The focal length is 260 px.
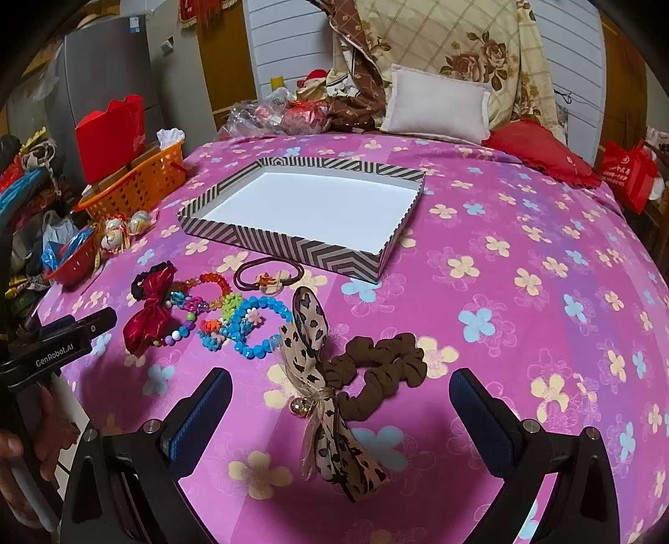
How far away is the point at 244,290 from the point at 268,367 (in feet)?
0.32

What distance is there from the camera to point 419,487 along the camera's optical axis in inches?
5.06

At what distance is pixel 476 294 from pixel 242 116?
3.237ft

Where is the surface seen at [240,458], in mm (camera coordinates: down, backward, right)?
(115, -150, -69)

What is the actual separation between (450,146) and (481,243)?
17.56 inches

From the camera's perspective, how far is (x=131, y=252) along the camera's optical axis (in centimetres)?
36.0

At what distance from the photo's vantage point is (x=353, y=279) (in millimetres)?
259

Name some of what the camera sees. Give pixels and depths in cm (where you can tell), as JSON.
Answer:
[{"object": "brown scrunchie", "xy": [385, 368], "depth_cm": 17.1}, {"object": "leopard bow", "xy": [317, 377], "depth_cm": 16.6}, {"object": "brown hair tie", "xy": [267, 274]}, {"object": "striped box", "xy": [292, 244], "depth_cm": 25.8}, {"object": "red bow", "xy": [149, 311], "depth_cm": 22.6}]

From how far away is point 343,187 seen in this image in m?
0.40

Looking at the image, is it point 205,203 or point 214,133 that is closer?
point 205,203

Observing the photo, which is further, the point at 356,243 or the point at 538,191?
the point at 538,191

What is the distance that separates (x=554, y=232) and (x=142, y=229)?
73.6cm

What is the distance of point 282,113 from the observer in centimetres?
84.5

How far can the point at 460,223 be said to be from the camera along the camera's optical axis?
0.32 metres

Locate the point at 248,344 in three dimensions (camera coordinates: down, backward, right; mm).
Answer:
(42, -217, -78)

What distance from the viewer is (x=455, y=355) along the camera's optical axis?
7.53 inches

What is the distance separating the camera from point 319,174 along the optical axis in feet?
1.43

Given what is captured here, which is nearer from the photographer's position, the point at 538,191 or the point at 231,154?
the point at 538,191
